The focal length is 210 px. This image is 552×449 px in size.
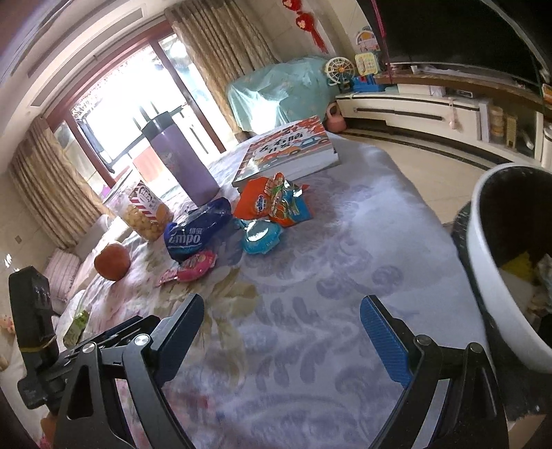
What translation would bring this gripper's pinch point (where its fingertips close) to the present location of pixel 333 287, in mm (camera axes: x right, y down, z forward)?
(37, -1, 18)

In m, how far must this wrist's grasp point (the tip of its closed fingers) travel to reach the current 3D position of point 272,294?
0.04

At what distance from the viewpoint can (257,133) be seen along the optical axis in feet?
6.01

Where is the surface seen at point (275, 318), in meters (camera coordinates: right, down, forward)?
(-0.003, 0.060, 0.151)

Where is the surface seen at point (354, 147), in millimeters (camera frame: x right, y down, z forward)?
(109, -132, 281)

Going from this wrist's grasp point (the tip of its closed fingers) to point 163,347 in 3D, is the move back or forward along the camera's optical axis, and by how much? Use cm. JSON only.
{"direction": "back", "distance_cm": 6.2}

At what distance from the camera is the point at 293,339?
0.436 feet

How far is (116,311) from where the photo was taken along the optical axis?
278 mm

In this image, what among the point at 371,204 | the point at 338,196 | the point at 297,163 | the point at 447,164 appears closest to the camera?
the point at 371,204

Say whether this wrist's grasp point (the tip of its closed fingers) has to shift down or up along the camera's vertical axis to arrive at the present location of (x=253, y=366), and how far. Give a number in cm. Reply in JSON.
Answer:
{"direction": "down", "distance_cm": 5.4}

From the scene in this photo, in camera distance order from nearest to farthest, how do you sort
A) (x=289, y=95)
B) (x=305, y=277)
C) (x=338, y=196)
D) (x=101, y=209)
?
(x=305, y=277), (x=338, y=196), (x=289, y=95), (x=101, y=209)

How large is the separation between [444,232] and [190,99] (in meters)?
2.49

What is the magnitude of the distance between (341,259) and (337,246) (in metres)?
0.01

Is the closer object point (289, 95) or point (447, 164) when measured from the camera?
point (447, 164)

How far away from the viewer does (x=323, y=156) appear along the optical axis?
26.6 cm

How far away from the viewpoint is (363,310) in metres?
0.11

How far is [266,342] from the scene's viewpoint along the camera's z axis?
0.14 metres

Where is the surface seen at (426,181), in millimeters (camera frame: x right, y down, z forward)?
(697, -270, 820)

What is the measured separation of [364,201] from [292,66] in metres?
1.90

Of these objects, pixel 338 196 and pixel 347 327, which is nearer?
pixel 347 327

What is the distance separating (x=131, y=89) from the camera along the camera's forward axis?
1899 mm

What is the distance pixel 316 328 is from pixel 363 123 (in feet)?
5.39

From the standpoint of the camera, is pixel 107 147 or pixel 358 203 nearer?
pixel 358 203

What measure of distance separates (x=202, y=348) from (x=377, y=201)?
20.5 cm

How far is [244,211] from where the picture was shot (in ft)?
0.78

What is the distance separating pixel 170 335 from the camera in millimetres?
75

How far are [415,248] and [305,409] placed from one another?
0.13 meters
